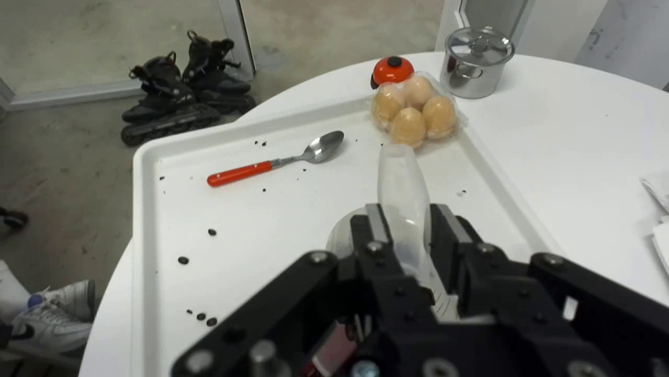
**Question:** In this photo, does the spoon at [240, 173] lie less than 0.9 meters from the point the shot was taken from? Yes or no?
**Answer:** Yes.

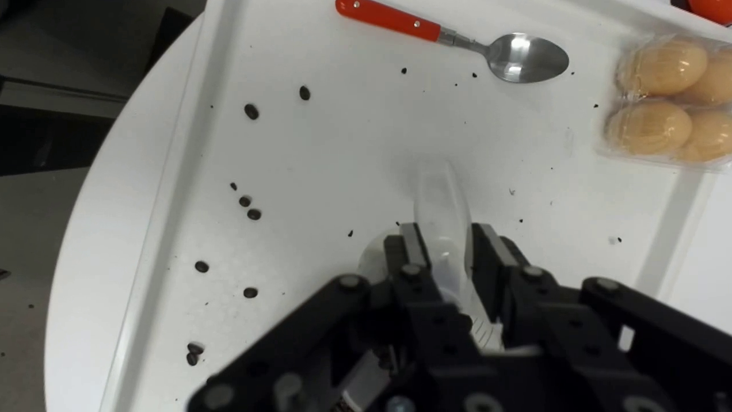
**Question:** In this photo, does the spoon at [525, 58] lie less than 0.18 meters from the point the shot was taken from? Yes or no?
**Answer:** No.

